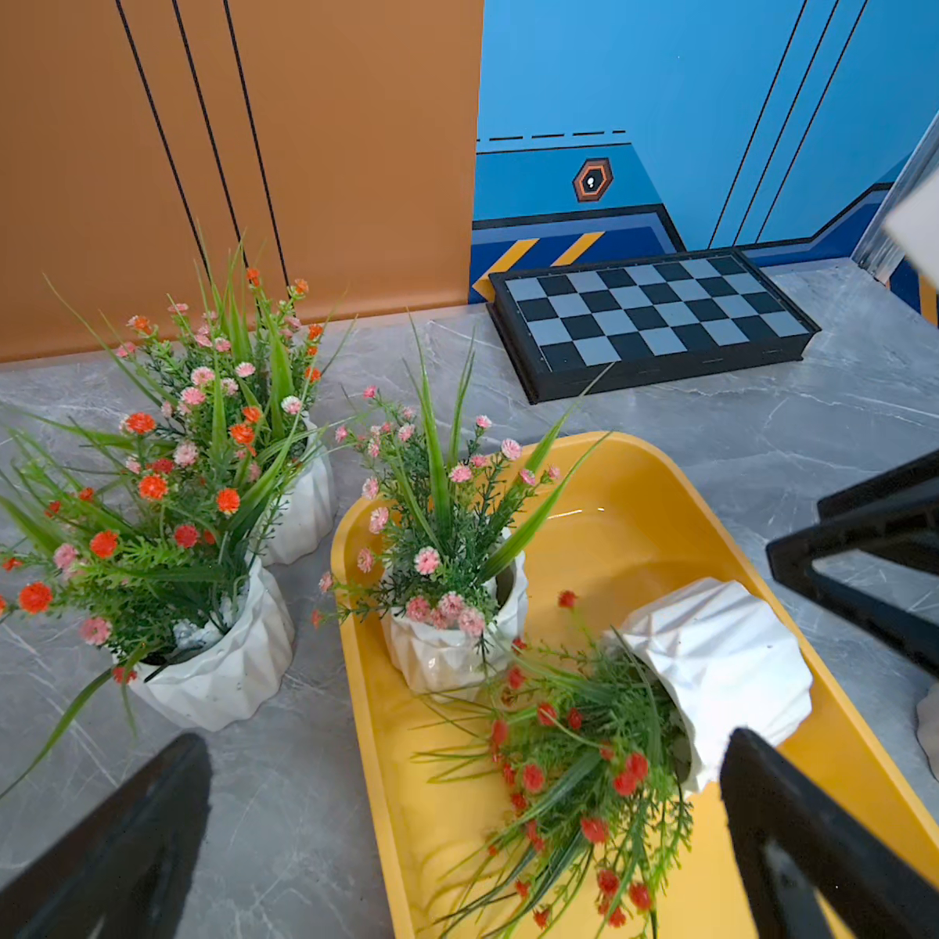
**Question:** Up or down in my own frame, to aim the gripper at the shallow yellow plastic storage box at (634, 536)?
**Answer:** Down.

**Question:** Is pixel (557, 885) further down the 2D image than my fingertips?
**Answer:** Yes.

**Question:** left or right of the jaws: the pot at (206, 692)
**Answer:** Left.

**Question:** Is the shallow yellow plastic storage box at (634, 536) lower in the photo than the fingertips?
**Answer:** No.

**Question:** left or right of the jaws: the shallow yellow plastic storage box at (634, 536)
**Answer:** Right.

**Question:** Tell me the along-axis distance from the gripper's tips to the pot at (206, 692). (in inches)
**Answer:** About 5.4 inches.

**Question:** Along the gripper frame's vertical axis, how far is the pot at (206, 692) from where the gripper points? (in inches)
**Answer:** Down: 5.6 inches.

